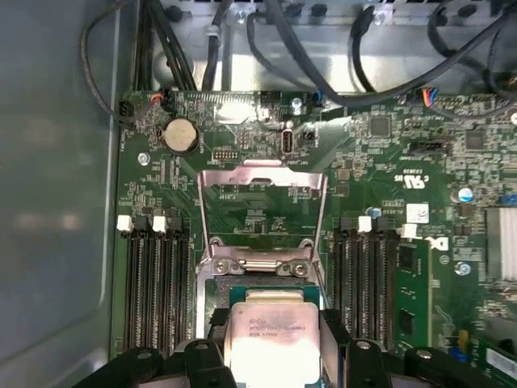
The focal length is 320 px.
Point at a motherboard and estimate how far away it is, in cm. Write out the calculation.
Location: (380, 162)
Edges: (117, 222), (502, 229)
Apparent size = sqrt((502 - 117)**2 + (229 - 222)**2) = 385 px
Actual size ~ 22.1 cm
Distance = focal length * actual size / apparent size = 320 * 22.1 / 385 = 18.4 cm
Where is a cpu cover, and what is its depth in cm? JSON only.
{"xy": [263, 171], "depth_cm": 19.3}
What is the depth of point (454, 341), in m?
0.186
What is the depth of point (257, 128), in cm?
19.9
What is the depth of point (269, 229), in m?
0.194
